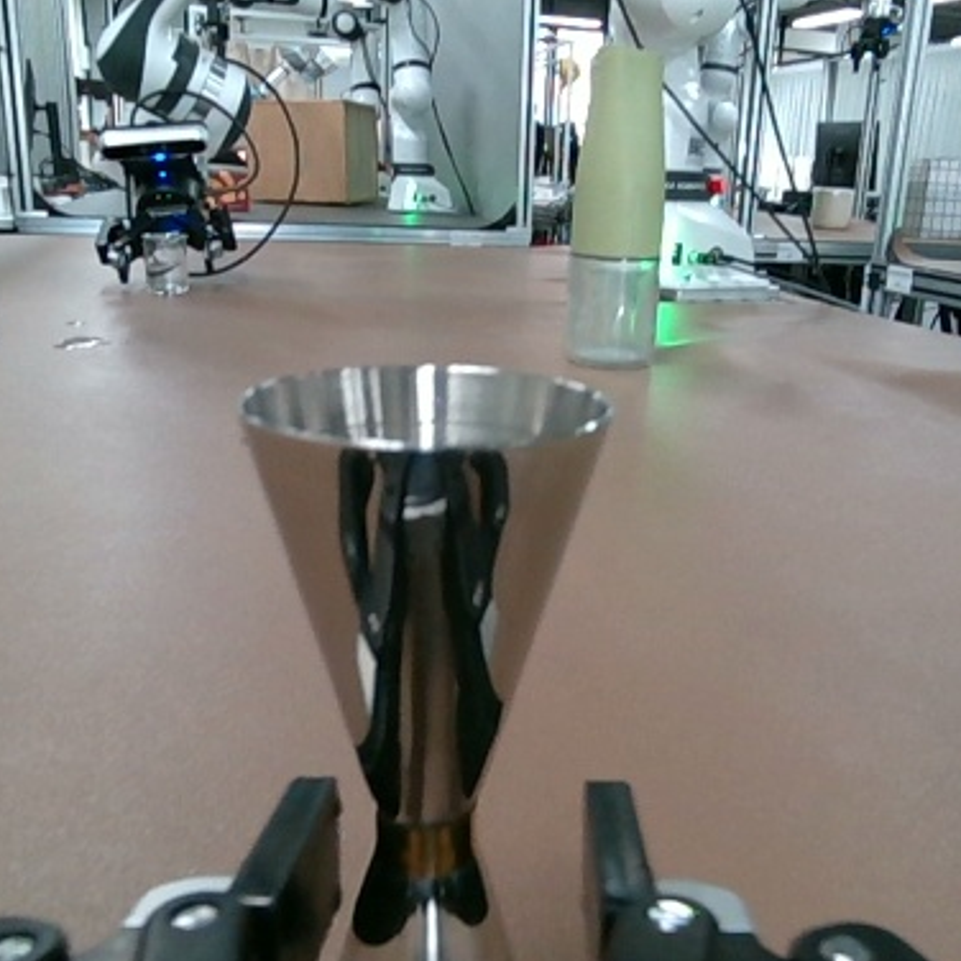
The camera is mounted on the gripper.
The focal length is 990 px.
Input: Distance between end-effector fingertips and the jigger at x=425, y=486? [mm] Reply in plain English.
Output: Measured from the fingertips, the jigger at x=425, y=486 is 82 mm away.
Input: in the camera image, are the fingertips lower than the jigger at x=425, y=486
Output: Yes.
